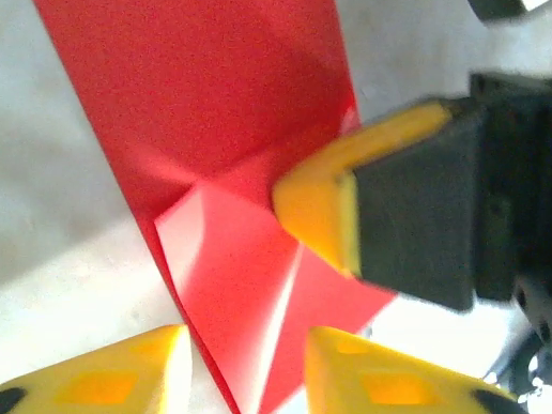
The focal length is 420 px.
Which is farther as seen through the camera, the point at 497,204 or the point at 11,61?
the point at 497,204

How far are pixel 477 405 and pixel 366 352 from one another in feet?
0.066

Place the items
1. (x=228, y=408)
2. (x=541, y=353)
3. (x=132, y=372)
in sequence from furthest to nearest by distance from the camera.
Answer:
(x=541, y=353) > (x=228, y=408) > (x=132, y=372)

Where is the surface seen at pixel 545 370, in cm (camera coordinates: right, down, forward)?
(21.3, 13.0, 35.3)

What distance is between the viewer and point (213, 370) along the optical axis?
155mm

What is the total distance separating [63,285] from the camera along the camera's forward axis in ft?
0.381

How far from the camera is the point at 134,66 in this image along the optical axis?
0.378 ft

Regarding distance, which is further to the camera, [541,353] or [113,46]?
[541,353]

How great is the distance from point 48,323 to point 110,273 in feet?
0.071

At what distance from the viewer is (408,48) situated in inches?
7.23

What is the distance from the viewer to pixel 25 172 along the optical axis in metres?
0.104

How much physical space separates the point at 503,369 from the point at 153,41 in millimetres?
327

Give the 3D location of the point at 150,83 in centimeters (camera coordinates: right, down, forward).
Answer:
(-3.7, -3.6, 11.9)

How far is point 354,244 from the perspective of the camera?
0.422ft

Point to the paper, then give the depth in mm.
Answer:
(198, 61), 127 mm

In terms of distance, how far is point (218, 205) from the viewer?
0.143 metres

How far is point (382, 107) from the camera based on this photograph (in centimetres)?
18.2

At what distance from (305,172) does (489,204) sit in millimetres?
55
